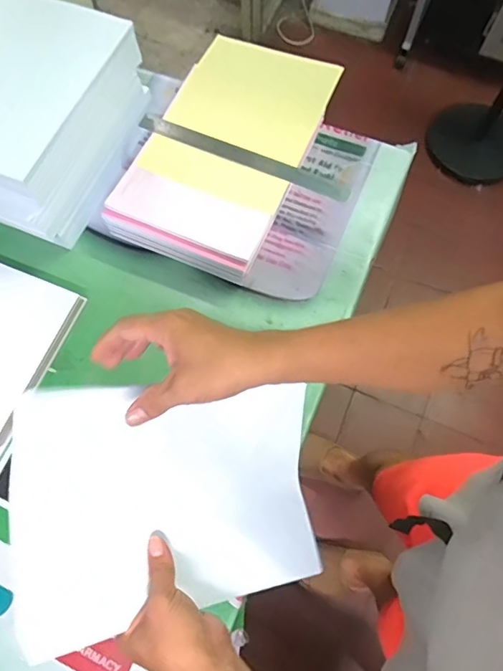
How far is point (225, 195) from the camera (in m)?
0.661
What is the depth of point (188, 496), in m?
0.449
